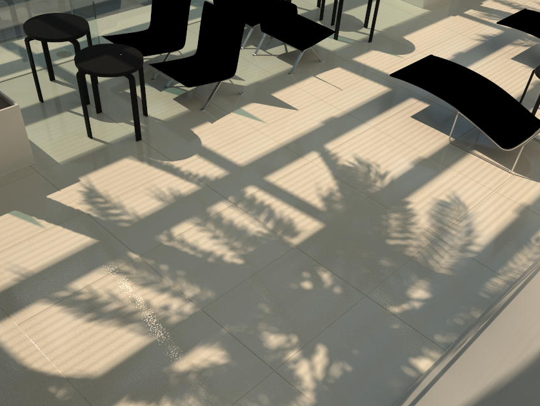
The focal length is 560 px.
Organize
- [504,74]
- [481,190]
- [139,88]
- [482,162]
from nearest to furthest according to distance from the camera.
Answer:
[481,190] → [482,162] → [139,88] → [504,74]

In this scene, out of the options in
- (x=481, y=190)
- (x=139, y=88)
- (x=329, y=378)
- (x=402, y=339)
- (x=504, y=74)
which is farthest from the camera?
(x=504, y=74)

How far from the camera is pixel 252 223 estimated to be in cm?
538

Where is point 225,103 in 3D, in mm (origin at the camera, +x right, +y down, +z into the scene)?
(-537, -1185, 7112)

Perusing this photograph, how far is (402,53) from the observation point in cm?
864

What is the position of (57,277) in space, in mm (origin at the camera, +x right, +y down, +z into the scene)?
(-1757, 617, 4653)

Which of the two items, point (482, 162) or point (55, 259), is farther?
point (482, 162)

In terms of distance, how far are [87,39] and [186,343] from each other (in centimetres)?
426

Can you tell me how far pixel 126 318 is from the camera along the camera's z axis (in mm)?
4360

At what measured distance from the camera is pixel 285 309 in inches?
179

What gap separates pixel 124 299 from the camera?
452cm

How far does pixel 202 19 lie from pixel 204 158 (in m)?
2.02

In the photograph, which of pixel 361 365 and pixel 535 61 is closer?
pixel 361 365

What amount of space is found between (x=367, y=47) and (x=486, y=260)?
450 cm

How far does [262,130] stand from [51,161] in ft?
7.57

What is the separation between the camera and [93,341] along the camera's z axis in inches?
164

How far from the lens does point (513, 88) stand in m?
8.03

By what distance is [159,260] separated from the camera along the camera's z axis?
16.1ft

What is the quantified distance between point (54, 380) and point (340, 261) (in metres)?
2.57

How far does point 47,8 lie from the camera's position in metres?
7.14

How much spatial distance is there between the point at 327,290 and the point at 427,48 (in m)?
5.43

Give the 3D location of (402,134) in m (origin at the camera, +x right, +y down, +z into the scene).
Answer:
(1.57, -0.80, 6.86)

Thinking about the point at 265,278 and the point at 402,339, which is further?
the point at 265,278
